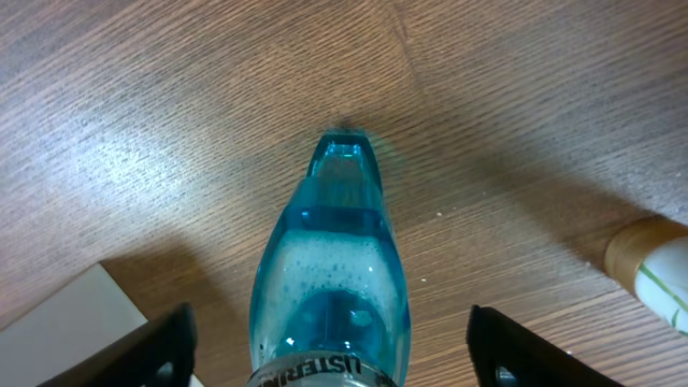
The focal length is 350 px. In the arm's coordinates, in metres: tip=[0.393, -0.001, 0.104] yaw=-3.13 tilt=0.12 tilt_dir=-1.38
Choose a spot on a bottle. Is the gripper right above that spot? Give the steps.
Bottle: pixel (646, 256)
Spot straight below the gripper: (346, 193)
Offset right in the picture ≈ 0.157 m
Offset up in the picture ≈ -0.024 m
Picture right, in the arm's axes = (cos(yaw), sin(yaw)) = (cos(-3.13), sin(-3.13)) = (-1.000, -0.012)
Picture up, in the arm's axes = (-sin(yaw), cos(yaw)) = (0.012, -1.000)
Move = offset right × picture right + offset up × picture up = 0.157 × (-1.000, -0.012) + (-0.024) × (0.012, -1.000) = (-0.157, 0.022) m
New position = tip + move = (0.393, -0.001) + (-0.157, 0.022) = (0.236, 0.021) m
Length of the move = √((-0.157)² + 0.022²) = 0.159 m
Lined up (within 0.02 m)? 0.159 ≥ 0.02, so no
